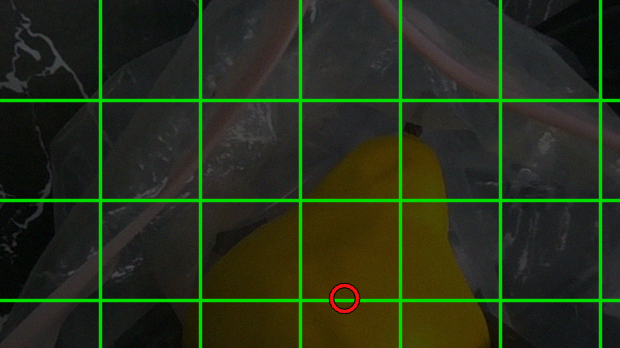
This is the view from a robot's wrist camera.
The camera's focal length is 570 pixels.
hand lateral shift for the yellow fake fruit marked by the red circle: Right by 0.2 centimeters.
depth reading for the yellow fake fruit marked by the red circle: 10.9 centimeters.
